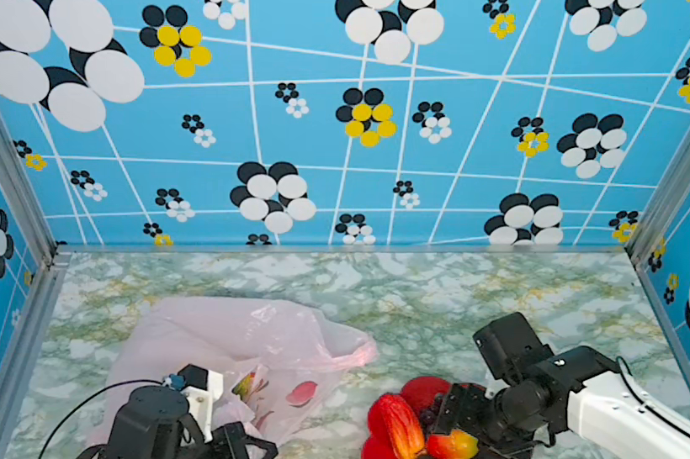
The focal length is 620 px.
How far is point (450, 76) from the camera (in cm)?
99.1
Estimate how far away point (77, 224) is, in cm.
122.9
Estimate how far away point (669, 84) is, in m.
0.991
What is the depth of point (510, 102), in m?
1.026
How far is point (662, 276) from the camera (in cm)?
120.5
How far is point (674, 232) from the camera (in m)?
1.158
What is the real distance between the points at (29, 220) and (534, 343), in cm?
95.5
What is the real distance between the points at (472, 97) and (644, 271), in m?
0.543
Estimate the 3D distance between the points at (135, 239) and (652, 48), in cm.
96.3
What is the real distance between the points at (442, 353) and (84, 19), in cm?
77.5
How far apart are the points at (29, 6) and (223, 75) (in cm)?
29.4
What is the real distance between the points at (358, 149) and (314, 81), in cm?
15.1
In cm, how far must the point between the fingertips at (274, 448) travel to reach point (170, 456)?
18.4
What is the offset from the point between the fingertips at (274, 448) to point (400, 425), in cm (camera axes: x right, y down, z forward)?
17.8, 0.8, 18.1
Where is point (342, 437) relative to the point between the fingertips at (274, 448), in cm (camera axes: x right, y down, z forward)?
9.6, 3.8, 23.8
